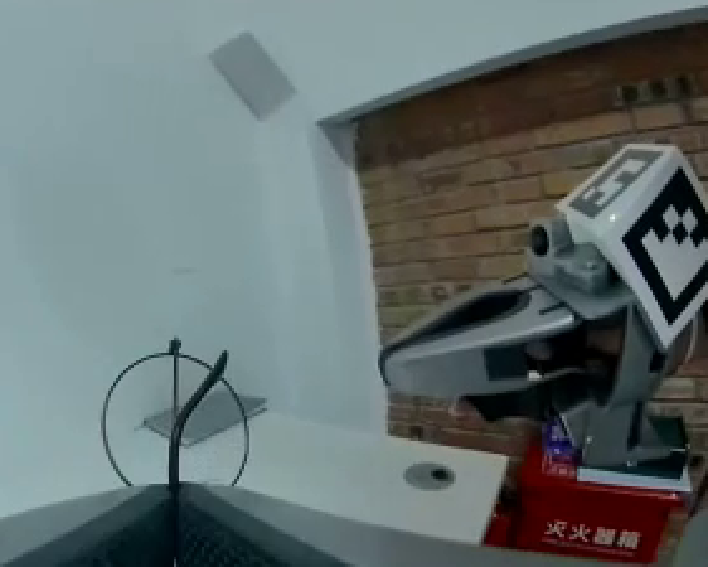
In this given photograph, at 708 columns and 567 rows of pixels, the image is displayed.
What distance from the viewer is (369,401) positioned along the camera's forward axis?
4.091 feet

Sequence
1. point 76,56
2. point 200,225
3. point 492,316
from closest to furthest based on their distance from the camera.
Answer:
point 492,316
point 76,56
point 200,225

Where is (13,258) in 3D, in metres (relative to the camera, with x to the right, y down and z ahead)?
(-0.543, -0.052, 0.452)

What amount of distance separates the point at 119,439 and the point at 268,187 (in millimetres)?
804

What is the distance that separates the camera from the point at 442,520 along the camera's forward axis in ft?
1.467

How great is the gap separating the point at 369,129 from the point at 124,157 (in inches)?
30.19

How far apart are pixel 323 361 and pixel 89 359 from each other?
2.198 ft

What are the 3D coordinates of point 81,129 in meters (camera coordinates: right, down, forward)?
(-0.498, -0.323, 0.585)

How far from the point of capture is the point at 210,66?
939mm

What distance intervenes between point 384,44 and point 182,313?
855 millimetres

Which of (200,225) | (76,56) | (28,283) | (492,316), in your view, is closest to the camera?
(492,316)

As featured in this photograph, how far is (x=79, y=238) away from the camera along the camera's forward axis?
0.569m

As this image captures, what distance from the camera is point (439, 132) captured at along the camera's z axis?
1121 mm

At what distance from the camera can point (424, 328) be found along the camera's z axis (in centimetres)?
24.8

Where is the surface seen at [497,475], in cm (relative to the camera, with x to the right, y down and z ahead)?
(21.8, 25.8, 54.2)

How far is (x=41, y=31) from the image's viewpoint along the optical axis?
0.506 meters

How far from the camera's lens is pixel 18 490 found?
0.388 metres

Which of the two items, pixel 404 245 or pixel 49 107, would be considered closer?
pixel 49 107

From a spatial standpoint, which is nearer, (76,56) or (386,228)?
(76,56)

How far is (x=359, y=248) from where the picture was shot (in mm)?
1232

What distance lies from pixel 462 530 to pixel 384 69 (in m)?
0.989

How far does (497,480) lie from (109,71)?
1.023 meters

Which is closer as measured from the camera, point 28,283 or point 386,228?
point 28,283
